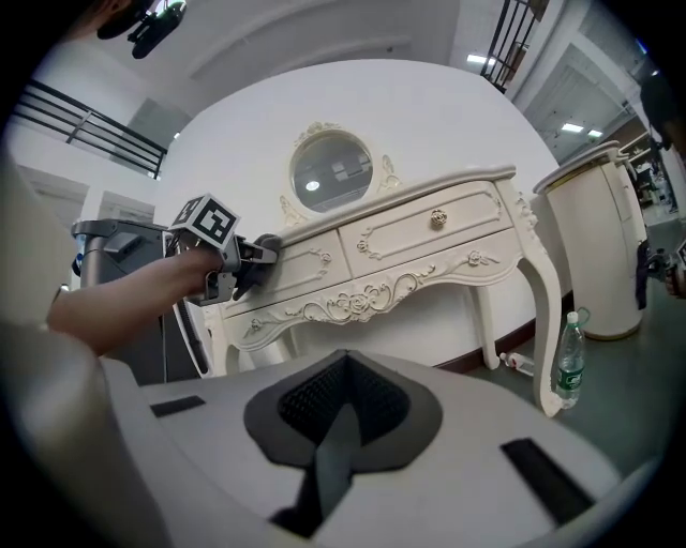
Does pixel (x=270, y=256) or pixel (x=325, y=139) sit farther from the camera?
Pixel (x=325, y=139).
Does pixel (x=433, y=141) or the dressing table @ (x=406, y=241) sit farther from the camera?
Pixel (x=433, y=141).
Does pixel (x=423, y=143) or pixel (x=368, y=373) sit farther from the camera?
Pixel (x=423, y=143).
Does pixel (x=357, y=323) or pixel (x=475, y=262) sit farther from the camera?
Pixel (x=357, y=323).
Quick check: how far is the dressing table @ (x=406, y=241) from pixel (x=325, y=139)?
951 millimeters.
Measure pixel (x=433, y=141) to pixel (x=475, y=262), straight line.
837 millimeters.
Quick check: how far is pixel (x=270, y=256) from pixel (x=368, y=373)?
299 millimeters.
